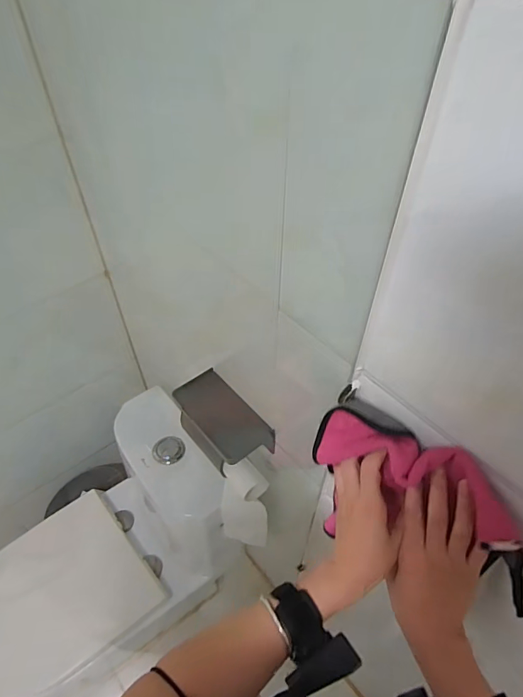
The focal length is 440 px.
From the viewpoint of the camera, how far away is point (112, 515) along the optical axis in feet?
3.613

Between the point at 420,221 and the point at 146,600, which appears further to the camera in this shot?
the point at 146,600

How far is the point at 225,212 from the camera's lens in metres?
0.555

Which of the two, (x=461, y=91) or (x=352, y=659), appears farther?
(x=352, y=659)

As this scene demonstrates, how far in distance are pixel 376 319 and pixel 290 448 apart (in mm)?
408

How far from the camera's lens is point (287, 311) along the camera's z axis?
51.8cm

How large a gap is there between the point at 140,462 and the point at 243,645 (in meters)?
0.592

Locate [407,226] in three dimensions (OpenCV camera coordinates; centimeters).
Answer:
(10.7, -8.7, 33.7)

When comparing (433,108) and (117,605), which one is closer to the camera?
(433,108)

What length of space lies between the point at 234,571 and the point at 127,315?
0.913 meters

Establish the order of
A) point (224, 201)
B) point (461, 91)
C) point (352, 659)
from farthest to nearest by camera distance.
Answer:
1. point (224, 201)
2. point (352, 659)
3. point (461, 91)

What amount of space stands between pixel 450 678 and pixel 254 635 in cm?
18.3

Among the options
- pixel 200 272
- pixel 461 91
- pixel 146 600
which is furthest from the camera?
pixel 146 600

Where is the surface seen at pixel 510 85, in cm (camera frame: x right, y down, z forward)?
(13.3, -13.9, 25.8)

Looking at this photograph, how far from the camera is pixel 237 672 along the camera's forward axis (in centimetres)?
36.6

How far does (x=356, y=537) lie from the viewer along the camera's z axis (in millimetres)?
430

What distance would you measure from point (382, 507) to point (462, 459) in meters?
0.094

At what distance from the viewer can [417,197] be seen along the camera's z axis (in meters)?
0.321

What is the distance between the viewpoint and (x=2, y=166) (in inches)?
34.14

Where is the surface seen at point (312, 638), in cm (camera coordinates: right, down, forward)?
(5.0, 27.9, 39.1)

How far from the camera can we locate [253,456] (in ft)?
2.509

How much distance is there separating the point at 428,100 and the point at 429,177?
45 mm

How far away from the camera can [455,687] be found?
366 millimetres
